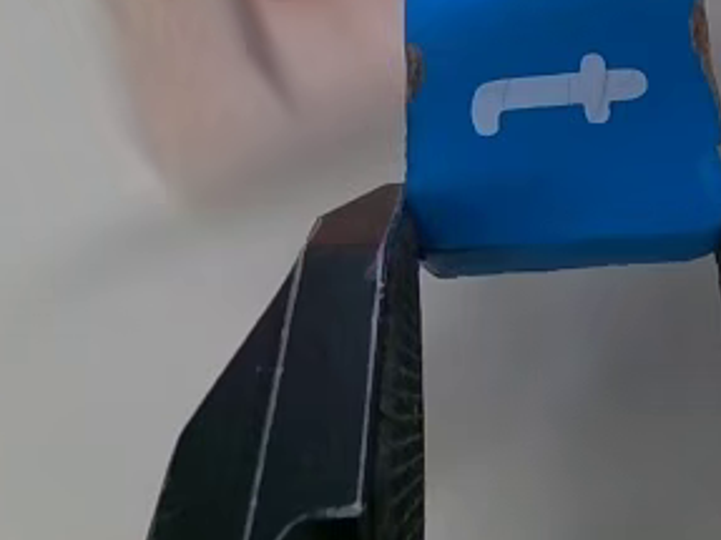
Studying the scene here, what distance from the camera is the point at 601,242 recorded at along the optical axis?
0.298ft

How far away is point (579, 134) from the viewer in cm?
9.5

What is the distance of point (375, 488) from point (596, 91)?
50 mm

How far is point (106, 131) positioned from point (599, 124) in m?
0.08

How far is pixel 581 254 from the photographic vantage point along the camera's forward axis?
0.09 m

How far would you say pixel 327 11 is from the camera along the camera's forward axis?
5.77 inches

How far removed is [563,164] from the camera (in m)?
0.09

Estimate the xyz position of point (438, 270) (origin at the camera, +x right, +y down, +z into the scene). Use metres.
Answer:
(0.008, 0.000, 0.100)

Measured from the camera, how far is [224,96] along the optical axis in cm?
14.7

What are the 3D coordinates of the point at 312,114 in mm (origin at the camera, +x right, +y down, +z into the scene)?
(-7, -23, 144)

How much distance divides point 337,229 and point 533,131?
2.3 centimetres

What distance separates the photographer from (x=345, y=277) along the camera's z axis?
76mm

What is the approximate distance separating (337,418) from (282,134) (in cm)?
8.3

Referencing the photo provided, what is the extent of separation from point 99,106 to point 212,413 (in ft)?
0.30

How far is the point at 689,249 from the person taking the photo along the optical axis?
0.300ft

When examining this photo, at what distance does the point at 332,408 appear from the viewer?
67 millimetres

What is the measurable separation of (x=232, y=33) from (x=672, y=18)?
7.3 centimetres

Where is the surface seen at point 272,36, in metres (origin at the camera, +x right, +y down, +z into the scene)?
(-0.013, -0.035, 0.147)
